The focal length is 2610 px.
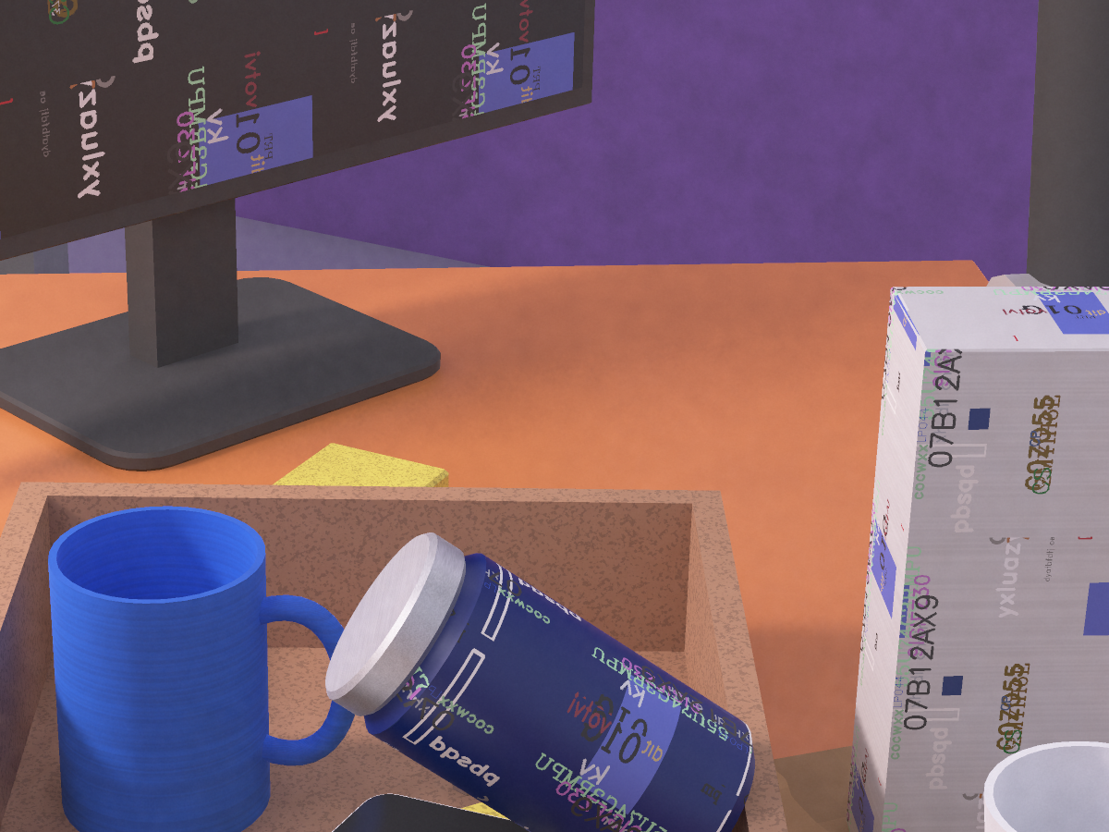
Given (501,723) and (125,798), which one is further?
(125,798)

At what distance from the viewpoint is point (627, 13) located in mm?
3622

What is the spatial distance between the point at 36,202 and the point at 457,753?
0.535m

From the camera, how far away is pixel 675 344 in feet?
4.856

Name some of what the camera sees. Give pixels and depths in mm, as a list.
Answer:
- jar [533,703]: 862 mm

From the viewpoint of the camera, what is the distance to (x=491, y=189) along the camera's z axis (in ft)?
12.538

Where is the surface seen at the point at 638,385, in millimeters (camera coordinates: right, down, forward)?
(46, -17, 1425)

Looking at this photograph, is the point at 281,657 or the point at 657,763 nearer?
the point at 657,763

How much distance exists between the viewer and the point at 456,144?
3.821 meters

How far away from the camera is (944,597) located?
920 mm

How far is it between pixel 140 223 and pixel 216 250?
0.211 ft

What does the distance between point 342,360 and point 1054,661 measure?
22.79 inches

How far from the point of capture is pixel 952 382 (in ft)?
2.909

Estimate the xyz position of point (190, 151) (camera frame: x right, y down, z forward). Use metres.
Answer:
(-0.189, -0.138, 1.360)

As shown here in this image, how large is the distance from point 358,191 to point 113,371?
2.550 meters

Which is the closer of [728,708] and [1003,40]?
[728,708]

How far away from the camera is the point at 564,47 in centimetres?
153.5

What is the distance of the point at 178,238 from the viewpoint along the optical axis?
1386mm
